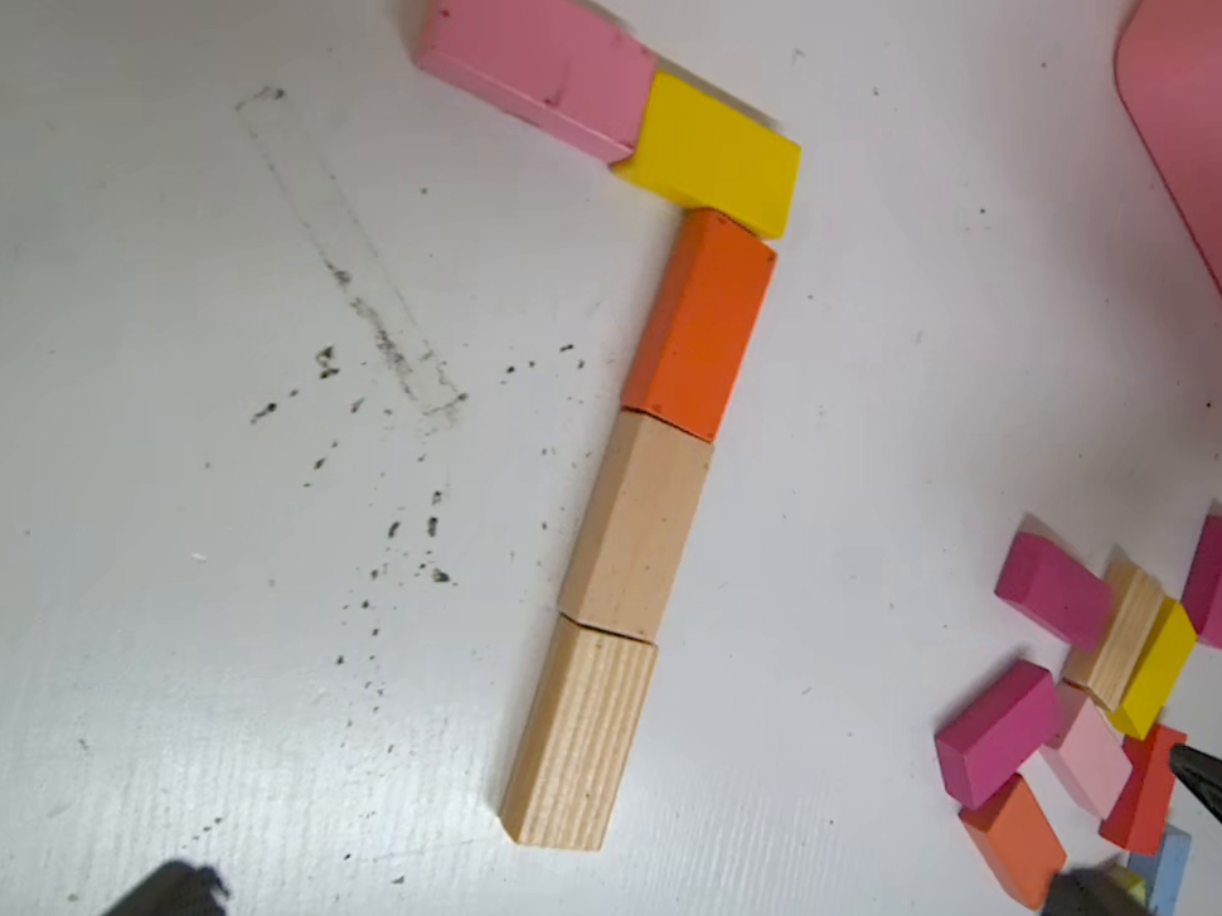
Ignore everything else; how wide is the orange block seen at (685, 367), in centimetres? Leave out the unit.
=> 3.1
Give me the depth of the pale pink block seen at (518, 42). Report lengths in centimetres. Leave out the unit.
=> 21.4
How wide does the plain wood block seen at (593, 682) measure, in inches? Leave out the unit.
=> 1.3
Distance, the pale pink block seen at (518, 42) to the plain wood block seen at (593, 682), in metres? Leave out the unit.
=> 0.165
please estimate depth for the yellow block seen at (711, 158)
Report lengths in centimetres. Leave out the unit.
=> 24.8
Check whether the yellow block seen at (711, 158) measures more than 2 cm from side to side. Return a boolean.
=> true
